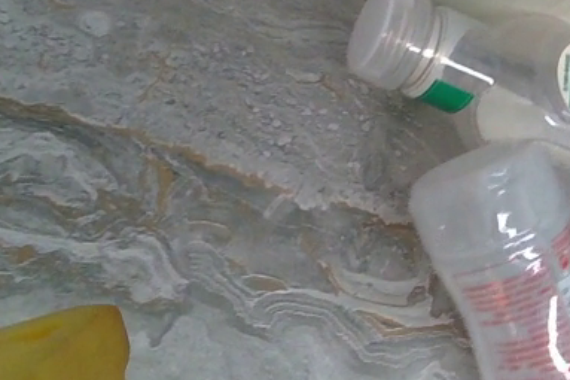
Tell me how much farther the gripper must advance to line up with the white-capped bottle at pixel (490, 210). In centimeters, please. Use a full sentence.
Along the tool axis, the white-capped bottle at pixel (490, 210) sits beyond the tool tip by 10.8 cm.
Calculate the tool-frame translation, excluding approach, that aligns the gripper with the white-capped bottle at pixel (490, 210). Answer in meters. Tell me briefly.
Move 0.042 m to the right and 0.051 m down.
